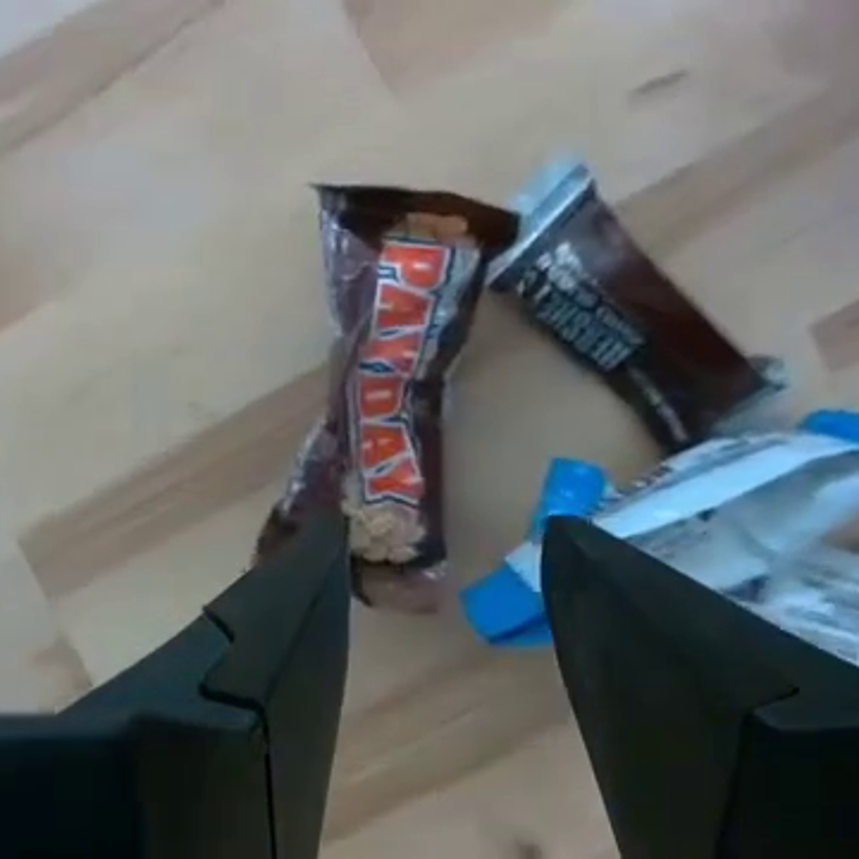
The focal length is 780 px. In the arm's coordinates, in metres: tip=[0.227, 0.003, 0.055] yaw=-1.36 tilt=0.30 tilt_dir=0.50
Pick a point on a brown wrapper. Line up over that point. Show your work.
Brown wrapper: at (397, 430)
Spot straight below the gripper: (467, 484)
Offset right in the picture ≈ -0.014 m
Offset up in the picture ≈ 0.014 m
Picture right, in the arm's axes = (cos(yaw), sin(yaw)) = (cos(-1.36), sin(-1.36)) = (0.209, -0.978)
Picture up, in the arm's axes = (-sin(yaw), cos(yaw)) = (0.978, 0.209)
Move = offset right * picture right + offset up * picture up = -0.014 * (0.209, -0.978) + 0.014 * (0.978, 0.209) = (0.011, 0.017) m
Goal = tip + move = (0.227, 0.003) + (0.011, 0.017) = (0.238, 0.020) m
Distance to move = sqrt(0.011^2 + 0.017^2) = 0.02025 m
Lined up before the move (within 0.02 m)? 0.02025 >= 0.02, so no
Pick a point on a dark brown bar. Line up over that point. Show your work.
Dark brown bar: at (626, 328)
Spot straight below the gripper: (467, 484)
Offset right in the picture ≈ 0.032 m
Offset up in the picture ≈ 0.035 m
Picture right, in the arm's axes = (cos(yaw), sin(yaw)) = (cos(-1.36), sin(-1.36)) = (0.209, -0.978)
Picture up, in the arm's axes = (-sin(yaw), cos(yaw)) = (0.978, 0.209)
Move = offset right * picture right + offset up * picture up = 0.032 * (0.209, -0.978) + 0.035 * (0.978, 0.209) = (0.041, -0.024) m
Goal = tip + move = (0.227, 0.003) + (0.041, -0.024) = (0.268, -0.021) m
Distance to move = sqrt(0.041^2 + (-0.024)^2) = 0.048 m
Lined up before the move (within 0.02 m)? 0.048 >= 0.02, so no
